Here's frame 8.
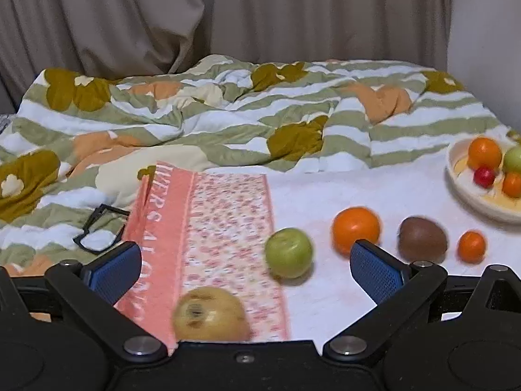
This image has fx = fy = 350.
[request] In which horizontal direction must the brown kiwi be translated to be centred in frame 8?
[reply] left
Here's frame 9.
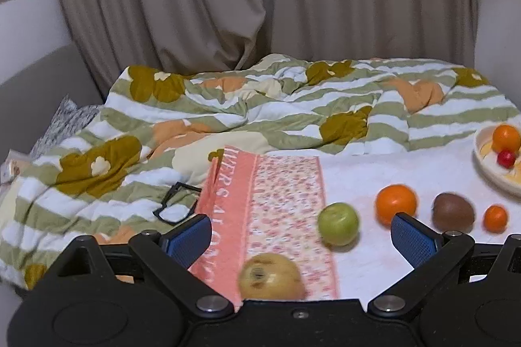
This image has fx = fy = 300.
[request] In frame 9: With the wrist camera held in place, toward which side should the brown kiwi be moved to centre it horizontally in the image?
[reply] left
